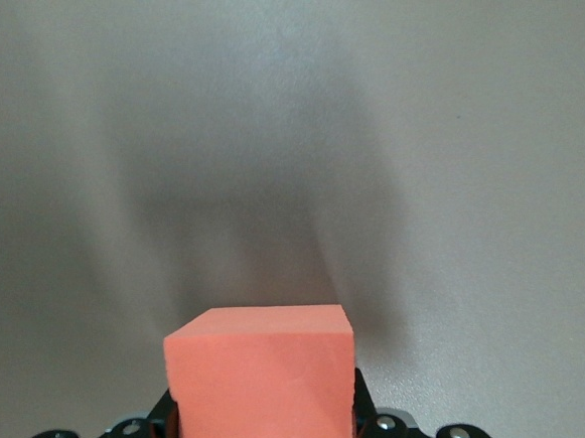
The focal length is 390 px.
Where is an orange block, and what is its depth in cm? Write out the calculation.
Position in the image: (261, 377)
Edges: (171, 394), (352, 394)
Size in pixels = 352 − 171 = 181 px
Real size ≈ 6.0 cm
Depth = focal length × real size ÷ size in pixels = 390 × 6.0 ÷ 181 = 12.9 cm
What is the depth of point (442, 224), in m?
0.180
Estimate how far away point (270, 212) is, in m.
0.187
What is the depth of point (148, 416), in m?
0.121
